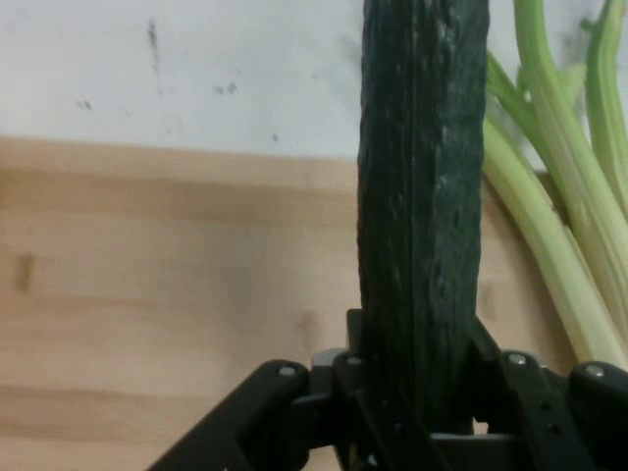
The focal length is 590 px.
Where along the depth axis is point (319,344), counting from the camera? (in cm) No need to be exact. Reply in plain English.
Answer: The picture puts point (319,344) at a depth of 31 centimetres.
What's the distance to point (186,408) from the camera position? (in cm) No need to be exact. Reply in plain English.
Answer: The camera sees point (186,408) at a depth of 30 centimetres.
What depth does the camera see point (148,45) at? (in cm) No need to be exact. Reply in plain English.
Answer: The z-distance from the camera to point (148,45) is 39 centimetres.
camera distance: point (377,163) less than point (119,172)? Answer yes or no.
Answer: yes
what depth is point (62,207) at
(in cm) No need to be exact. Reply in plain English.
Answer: From the lens, point (62,207) is about 33 centimetres away.
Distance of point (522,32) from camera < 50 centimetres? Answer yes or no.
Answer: yes
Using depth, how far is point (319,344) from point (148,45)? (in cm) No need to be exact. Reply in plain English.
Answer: In the real scene, point (319,344) and point (148,45) are separated by 23 centimetres, point to point.
